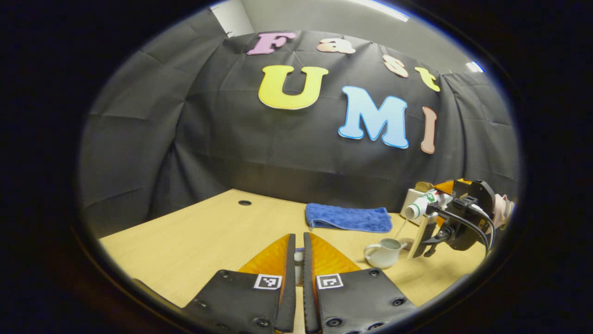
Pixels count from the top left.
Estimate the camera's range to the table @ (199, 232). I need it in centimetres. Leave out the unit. 30.6
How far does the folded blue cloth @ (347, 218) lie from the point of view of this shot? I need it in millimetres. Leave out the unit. 545
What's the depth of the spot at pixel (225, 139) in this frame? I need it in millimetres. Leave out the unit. 703
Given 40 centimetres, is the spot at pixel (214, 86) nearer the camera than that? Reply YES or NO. NO
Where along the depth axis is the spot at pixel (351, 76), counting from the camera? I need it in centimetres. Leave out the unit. 68.1
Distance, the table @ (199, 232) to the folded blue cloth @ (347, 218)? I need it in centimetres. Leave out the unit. 52.1
